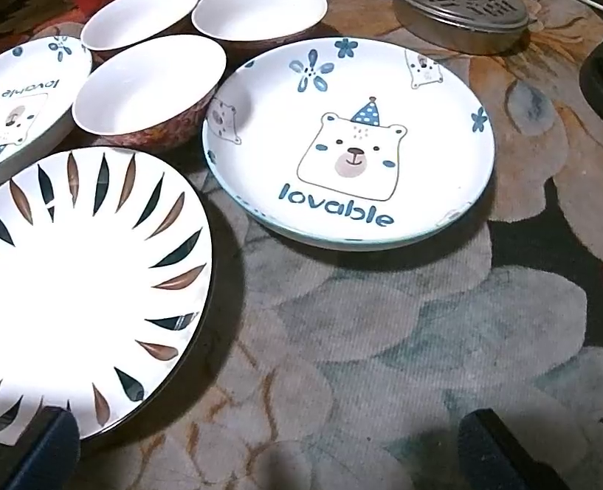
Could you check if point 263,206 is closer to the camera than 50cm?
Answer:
Yep
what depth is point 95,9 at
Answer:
44.4cm
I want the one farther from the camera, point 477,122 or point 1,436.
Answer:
Point 477,122
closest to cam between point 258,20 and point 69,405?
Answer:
Point 69,405
